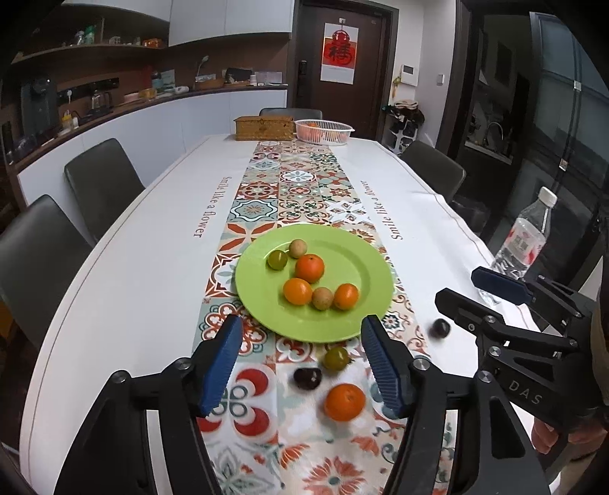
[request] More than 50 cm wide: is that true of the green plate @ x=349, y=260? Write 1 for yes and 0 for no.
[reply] 0
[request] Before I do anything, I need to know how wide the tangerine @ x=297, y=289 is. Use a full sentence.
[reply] The real width of the tangerine @ x=297, y=289 is roughly 3.6 cm.
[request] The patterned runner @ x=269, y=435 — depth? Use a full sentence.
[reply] In camera coordinates, the patterned runner @ x=269, y=435 has a depth of 17.6 cm.
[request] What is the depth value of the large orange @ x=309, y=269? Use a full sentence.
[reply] The large orange @ x=309, y=269 lies at roughly 30.7 cm from the camera.
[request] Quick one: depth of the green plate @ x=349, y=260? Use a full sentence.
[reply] The green plate @ x=349, y=260 appears at a camera distance of 36.2 cm.
